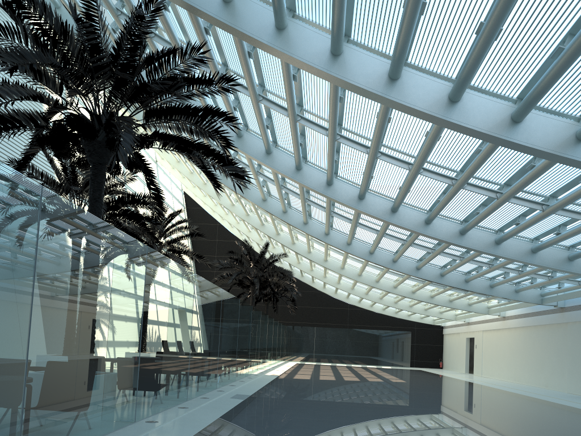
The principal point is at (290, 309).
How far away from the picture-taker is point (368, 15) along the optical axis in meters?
6.90

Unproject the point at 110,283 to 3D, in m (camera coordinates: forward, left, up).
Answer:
(6.24, 2.27, 0.34)

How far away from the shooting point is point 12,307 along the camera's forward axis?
430 centimetres

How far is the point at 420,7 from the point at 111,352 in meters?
5.68

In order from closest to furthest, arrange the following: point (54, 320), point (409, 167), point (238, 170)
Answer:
point (54, 320), point (238, 170), point (409, 167)

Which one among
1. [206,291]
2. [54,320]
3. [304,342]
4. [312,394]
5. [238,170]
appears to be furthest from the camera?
[304,342]

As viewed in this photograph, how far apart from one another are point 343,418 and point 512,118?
18.5 ft

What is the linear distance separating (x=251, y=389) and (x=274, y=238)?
44.1 feet

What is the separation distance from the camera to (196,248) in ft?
128

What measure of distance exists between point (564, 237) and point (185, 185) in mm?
25985

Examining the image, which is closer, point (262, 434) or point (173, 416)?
point (262, 434)

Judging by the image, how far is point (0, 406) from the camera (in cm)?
421

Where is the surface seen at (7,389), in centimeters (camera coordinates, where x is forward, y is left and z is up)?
(429, 245, -69)

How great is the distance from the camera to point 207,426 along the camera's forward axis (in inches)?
298

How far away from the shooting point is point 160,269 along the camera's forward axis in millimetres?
8112

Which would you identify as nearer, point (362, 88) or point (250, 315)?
point (362, 88)

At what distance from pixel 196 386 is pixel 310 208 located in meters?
9.98

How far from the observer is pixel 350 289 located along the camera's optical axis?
3155cm

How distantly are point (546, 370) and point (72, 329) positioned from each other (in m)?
19.7

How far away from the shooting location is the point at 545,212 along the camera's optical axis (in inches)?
402

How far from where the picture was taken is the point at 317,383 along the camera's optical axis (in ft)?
56.9

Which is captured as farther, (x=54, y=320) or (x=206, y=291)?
(x=206, y=291)

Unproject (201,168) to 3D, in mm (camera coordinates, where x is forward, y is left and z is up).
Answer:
(9528, 1710, 2719)
